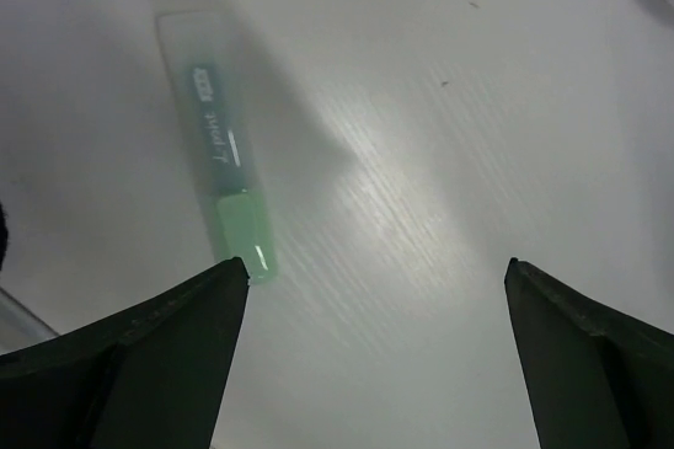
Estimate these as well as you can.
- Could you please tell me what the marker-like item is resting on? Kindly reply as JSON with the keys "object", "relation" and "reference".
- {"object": "marker-like item", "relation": "on", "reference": "white surface"}
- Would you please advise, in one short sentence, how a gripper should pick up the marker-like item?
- Please grip it gently across its narrow width, near the middle of its body.
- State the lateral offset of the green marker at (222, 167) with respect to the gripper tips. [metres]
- 0.067 meters left
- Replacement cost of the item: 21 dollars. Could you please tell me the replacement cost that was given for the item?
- 21 dollars
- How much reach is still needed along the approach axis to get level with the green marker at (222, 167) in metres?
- 0.066 meters
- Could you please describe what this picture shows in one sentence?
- A marker-like item with a light green end and a darker teal body lies on a pale, shiny surface, with two dark gripper fingers reaching in from the bottom corners.
